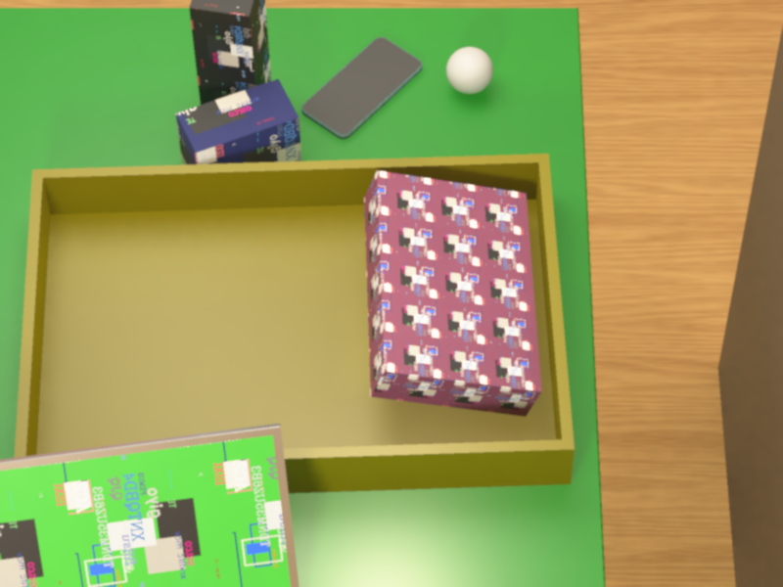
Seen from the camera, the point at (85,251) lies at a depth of 2.86 metres.
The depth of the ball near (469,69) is 2.95 metres.
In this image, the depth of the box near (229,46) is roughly 2.84 metres.
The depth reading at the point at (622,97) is 4.09 metres.
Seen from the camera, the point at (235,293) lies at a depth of 2.83 metres.
